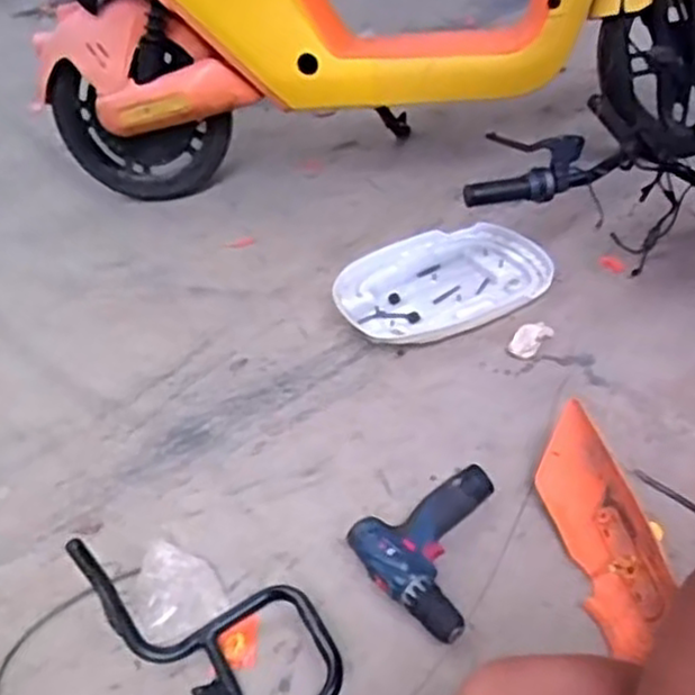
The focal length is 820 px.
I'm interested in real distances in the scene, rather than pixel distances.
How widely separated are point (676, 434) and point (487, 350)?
0.32 metres

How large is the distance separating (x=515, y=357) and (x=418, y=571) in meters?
0.43

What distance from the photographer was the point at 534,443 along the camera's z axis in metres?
1.10

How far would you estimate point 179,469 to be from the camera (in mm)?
1173

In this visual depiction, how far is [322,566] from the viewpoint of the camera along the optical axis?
3.219 feet

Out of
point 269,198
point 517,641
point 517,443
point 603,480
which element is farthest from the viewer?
point 269,198

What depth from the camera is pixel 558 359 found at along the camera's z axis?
4.001ft

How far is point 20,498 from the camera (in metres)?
1.18

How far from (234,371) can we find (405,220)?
524 mm

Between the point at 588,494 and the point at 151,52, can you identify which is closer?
the point at 588,494

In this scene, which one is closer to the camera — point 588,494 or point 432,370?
point 588,494

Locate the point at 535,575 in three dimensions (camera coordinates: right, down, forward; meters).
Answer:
(0.220, 0.265, 0.931)

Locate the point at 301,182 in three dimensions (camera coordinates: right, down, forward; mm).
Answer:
(-96, -365, 1830)

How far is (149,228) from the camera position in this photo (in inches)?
66.83

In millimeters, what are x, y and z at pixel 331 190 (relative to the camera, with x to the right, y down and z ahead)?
(-31, -339, 1779)

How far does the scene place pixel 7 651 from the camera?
3.198 feet

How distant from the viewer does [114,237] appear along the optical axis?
5.565 ft

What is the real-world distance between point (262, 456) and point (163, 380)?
0.26 metres

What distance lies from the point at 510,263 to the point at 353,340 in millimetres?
309

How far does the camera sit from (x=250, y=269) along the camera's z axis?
156.6cm

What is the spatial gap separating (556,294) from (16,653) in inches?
36.41

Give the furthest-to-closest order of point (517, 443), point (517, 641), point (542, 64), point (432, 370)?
point (542, 64)
point (432, 370)
point (517, 443)
point (517, 641)

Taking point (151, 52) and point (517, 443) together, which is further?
point (151, 52)
